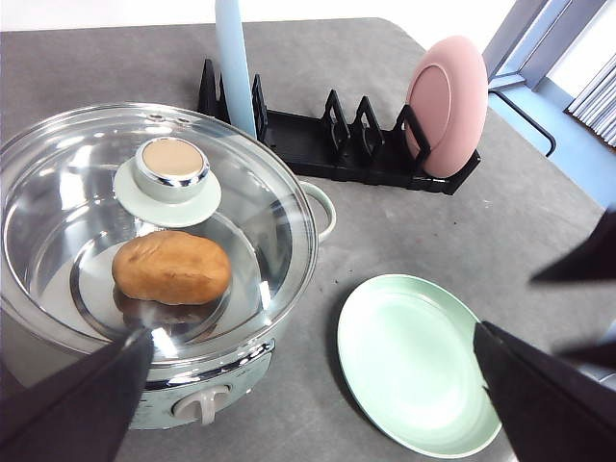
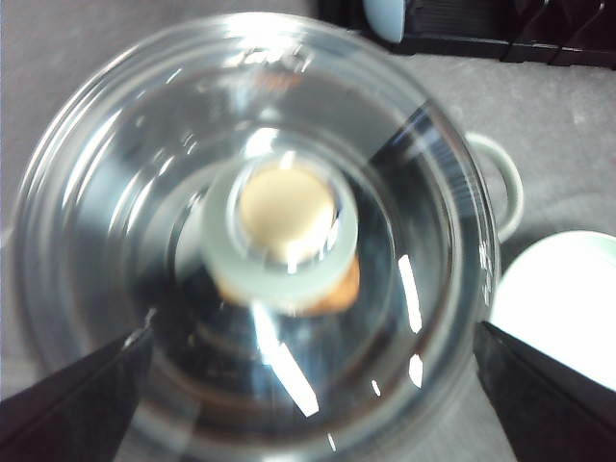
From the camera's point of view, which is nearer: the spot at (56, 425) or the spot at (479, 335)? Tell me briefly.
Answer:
Closer: the spot at (56, 425)
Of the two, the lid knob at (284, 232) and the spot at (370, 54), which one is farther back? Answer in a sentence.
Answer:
The spot at (370, 54) is farther.
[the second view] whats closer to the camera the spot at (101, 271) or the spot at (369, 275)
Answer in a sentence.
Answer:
The spot at (101, 271) sits closer.
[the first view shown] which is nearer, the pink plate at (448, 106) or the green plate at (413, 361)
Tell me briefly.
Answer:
The green plate.
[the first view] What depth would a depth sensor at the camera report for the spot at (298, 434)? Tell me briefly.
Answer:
Approximately 40.0 cm.
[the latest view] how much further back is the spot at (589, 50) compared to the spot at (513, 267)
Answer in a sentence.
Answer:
Depth difference is 6.1 cm.
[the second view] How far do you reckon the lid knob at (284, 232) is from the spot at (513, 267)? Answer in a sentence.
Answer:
The distance is about 27.3 cm.
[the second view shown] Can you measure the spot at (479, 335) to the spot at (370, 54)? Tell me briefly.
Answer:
Estimated: 19.4 cm.
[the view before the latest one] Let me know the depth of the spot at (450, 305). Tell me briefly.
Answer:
Roughly 54.3 cm from the viewpoint.
